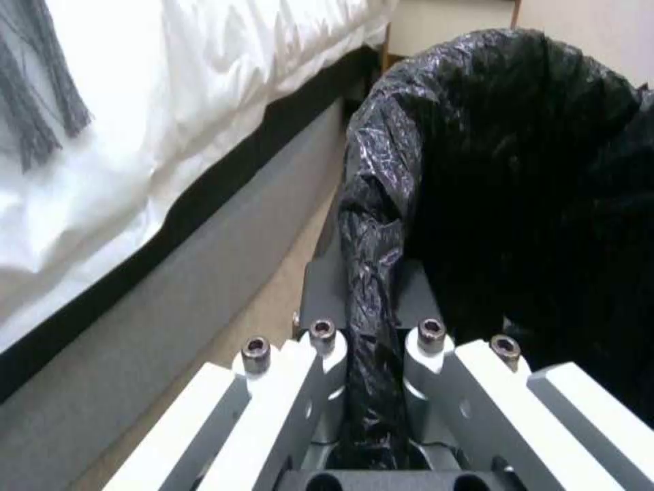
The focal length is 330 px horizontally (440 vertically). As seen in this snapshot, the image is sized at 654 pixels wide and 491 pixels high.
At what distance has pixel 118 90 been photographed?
30.4cm

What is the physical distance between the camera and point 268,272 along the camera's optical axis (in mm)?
777

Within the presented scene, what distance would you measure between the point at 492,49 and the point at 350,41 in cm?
83.7

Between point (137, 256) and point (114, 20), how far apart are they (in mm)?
228

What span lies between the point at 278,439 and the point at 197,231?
532 millimetres

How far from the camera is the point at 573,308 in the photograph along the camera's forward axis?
21.2 centimetres

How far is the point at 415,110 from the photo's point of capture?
128 millimetres

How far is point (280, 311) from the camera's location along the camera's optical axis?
2.362ft

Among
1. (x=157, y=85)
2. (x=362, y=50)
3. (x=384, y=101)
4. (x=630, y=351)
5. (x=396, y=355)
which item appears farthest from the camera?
(x=362, y=50)

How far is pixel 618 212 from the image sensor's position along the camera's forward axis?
0.19m

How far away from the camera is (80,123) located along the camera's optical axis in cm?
27.2

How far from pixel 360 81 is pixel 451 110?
117.4 centimetres

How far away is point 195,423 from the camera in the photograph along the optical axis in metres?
0.07

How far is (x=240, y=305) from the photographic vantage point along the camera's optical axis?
705 millimetres

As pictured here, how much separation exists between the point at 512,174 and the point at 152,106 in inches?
13.21

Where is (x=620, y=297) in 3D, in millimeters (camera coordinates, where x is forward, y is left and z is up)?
(196, -173, -22)

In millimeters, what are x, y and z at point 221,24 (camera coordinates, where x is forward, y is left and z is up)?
(442, 143, 223)

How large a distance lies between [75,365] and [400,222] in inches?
18.61

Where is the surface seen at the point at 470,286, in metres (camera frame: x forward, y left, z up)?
(0.210, -0.089, -0.018)

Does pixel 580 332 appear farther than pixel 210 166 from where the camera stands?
No

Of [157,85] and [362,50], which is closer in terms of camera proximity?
[157,85]

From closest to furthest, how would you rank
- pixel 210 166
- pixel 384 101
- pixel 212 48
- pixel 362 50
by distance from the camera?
pixel 384 101 → pixel 212 48 → pixel 210 166 → pixel 362 50

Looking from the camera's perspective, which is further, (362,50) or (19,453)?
(362,50)
